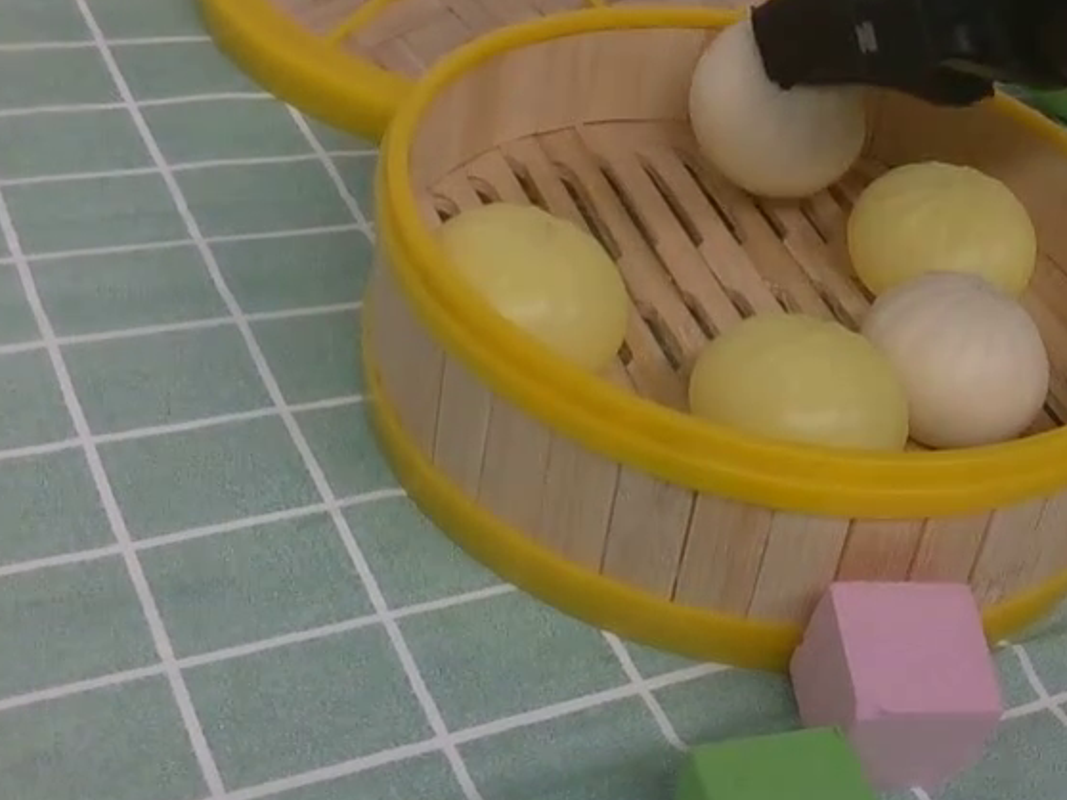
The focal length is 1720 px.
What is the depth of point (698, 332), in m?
0.472
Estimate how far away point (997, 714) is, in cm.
37.7
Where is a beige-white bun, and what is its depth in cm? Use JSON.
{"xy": [769, 110], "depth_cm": 50.7}
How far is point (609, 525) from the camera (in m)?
0.395
